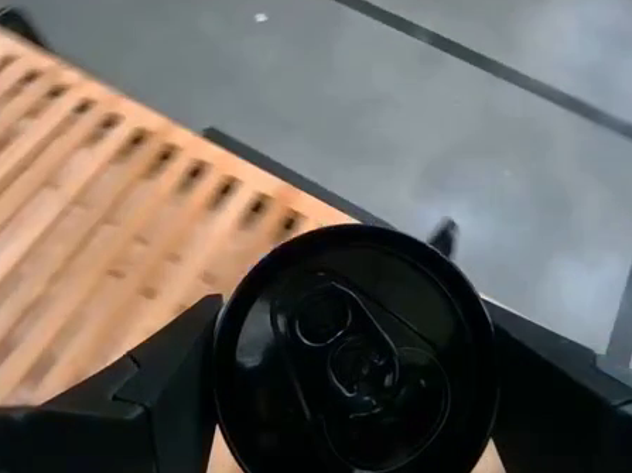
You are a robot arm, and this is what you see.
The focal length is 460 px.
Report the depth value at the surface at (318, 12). 1.788 meters
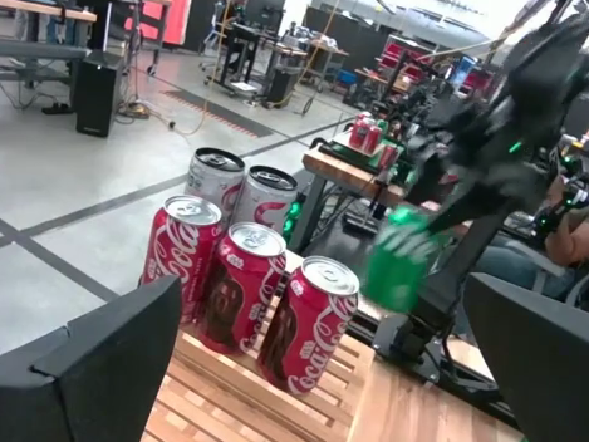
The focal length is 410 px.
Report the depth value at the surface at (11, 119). 2.985 meters
